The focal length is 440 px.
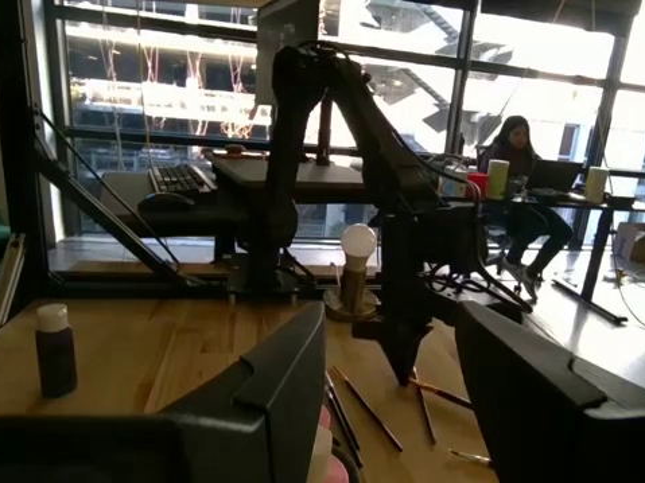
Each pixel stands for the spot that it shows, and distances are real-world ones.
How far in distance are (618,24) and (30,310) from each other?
187.34 inches

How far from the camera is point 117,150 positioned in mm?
3578

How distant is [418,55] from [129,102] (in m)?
2.329

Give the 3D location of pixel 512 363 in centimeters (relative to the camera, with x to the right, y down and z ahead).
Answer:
(3.3, 2.1, 7.4)

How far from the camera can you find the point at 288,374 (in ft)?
0.224

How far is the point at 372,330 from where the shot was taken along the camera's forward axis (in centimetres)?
48.6

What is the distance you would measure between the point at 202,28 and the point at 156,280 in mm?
3210

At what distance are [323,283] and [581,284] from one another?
321.7 centimetres

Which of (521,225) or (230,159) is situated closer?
(230,159)

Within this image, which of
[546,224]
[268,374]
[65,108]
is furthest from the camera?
[65,108]

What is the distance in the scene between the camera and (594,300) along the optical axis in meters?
3.113

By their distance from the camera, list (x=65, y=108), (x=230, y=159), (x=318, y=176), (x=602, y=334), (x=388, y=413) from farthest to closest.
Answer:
1. (x=65, y=108)
2. (x=602, y=334)
3. (x=230, y=159)
4. (x=318, y=176)
5. (x=388, y=413)

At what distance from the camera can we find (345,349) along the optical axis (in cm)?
63.5

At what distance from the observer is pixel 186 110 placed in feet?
11.675

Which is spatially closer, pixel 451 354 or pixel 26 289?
pixel 451 354

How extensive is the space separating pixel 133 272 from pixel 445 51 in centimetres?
349.0

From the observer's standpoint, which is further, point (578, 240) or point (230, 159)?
point (578, 240)

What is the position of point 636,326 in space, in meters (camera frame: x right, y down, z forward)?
(2.106, 0.571, 2.748)

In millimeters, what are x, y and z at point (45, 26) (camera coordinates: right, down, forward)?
(-1999, -1558, 3307)

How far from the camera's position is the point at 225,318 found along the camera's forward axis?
709mm

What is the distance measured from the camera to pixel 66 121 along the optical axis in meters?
3.499

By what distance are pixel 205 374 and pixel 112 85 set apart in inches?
139.10

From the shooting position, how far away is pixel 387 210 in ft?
1.690
